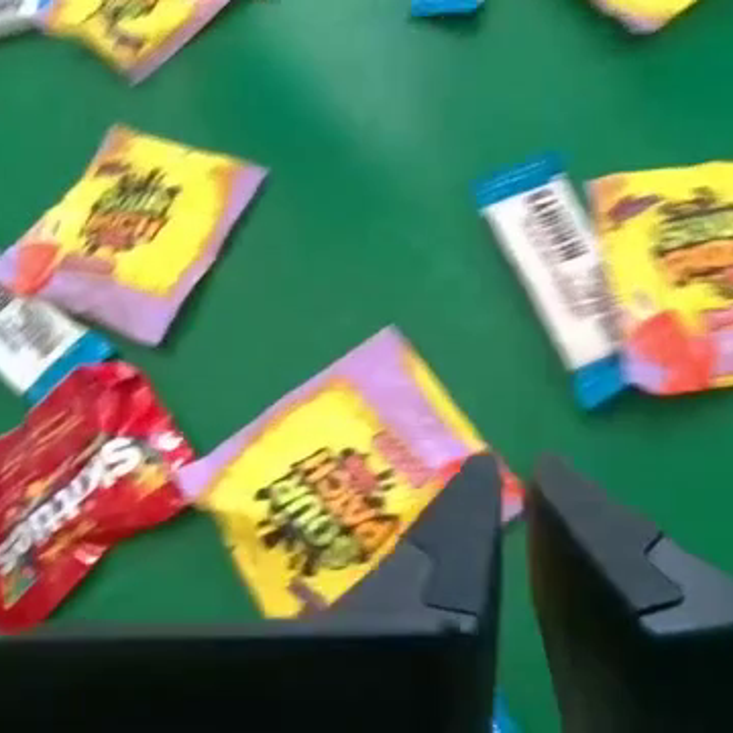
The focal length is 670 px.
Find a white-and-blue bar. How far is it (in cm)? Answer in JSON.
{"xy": [550, 275], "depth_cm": 21.6}
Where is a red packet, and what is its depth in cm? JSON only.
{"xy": [60, 489], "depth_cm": 20.9}
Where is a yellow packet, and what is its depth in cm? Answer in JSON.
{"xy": [334, 475], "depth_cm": 19.9}
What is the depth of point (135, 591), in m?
0.20
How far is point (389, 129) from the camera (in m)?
0.27
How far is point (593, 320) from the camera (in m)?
0.21
